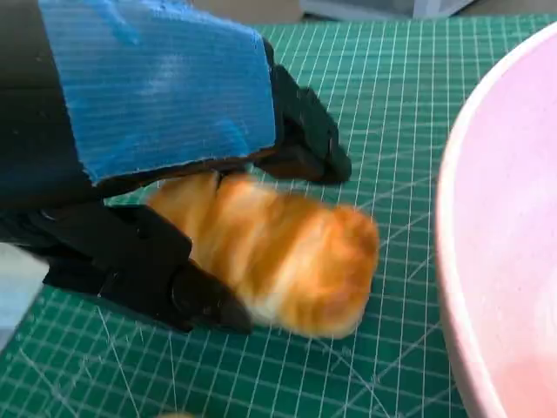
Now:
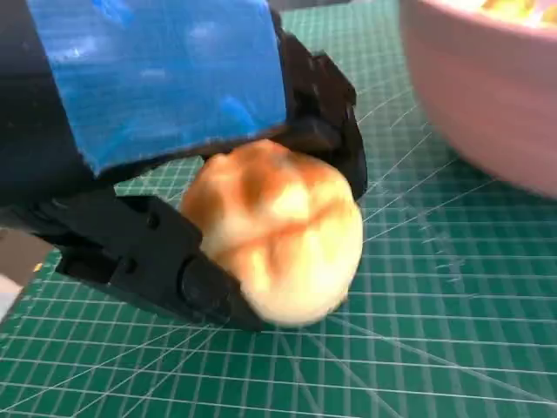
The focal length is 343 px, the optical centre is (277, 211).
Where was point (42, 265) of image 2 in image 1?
out of view
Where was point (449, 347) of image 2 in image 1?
out of view
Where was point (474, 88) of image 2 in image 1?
out of view
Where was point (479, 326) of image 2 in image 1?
out of view
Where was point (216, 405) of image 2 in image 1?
out of view
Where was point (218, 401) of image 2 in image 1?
out of view
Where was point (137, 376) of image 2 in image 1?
out of view
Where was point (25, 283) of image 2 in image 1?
out of view
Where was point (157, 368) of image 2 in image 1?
out of view
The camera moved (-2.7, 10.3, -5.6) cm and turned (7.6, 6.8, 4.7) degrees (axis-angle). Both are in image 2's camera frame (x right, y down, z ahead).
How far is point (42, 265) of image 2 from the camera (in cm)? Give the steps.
Same point in image 1: out of view, so can't triangulate
Depth by eye ≈ 18.4 cm
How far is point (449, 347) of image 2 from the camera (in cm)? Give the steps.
Same point in image 1: out of view, so can't triangulate
Depth by eye ≈ 12.9 cm
